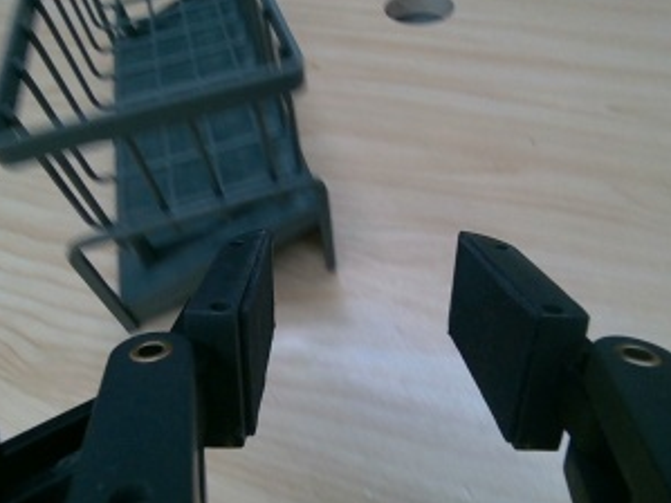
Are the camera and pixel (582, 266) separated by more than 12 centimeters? yes
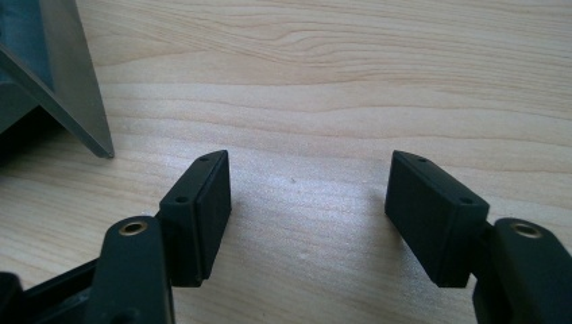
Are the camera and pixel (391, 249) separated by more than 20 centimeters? no
